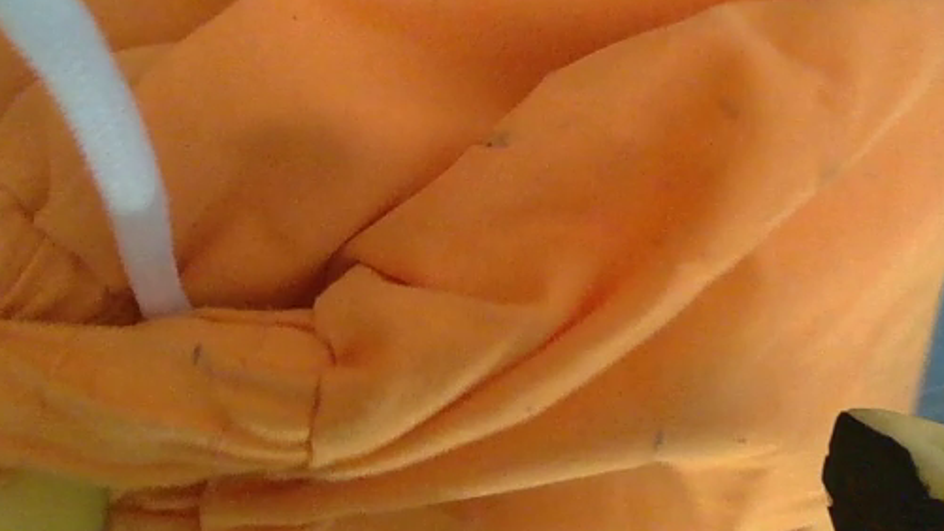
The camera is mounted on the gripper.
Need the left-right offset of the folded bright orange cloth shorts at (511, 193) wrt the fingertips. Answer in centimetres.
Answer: 0.8 centimeters to the right
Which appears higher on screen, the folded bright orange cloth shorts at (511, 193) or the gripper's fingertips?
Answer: the folded bright orange cloth shorts at (511, 193)
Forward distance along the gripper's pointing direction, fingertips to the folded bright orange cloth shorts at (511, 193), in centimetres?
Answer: 3.2 centimeters
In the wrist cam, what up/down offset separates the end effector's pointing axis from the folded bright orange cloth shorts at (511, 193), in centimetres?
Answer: 2.0 centimeters up
